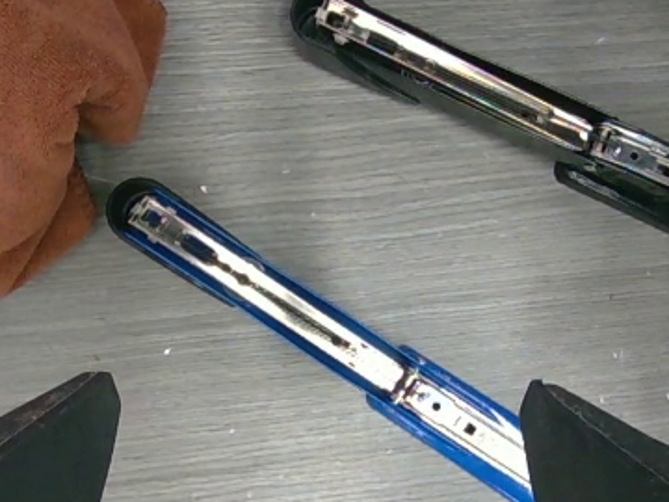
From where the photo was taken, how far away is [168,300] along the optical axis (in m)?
0.32

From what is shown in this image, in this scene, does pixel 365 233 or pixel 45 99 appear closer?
pixel 45 99

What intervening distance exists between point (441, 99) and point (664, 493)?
0.876 ft

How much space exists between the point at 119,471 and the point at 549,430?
0.776ft

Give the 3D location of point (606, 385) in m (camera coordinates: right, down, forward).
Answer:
(0.130, 0.064, 0.345)

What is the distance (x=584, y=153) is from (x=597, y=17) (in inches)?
2.90

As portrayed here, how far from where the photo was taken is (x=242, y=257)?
0.978 feet

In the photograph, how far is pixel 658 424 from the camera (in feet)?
1.14

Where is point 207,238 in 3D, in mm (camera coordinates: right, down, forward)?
(-51, -5, 295)

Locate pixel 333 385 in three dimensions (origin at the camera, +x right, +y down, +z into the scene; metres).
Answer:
(-0.001, 0.061, 0.327)

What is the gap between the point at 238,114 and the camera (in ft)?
1.07

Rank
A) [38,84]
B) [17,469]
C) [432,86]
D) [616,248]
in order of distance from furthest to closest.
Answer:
1. [616,248]
2. [432,86]
3. [38,84]
4. [17,469]

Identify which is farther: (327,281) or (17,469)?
(327,281)

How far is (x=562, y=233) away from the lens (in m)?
0.34

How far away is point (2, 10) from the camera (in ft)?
0.74

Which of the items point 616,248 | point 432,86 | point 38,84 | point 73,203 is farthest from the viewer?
point 616,248

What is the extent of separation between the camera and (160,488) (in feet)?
1.04

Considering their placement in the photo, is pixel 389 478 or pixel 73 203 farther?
pixel 389 478

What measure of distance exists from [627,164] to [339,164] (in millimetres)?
125

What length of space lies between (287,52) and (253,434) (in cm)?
17.0

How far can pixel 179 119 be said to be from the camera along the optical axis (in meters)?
0.32

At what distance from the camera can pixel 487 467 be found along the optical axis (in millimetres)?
314

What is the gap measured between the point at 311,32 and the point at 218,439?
0.586 ft
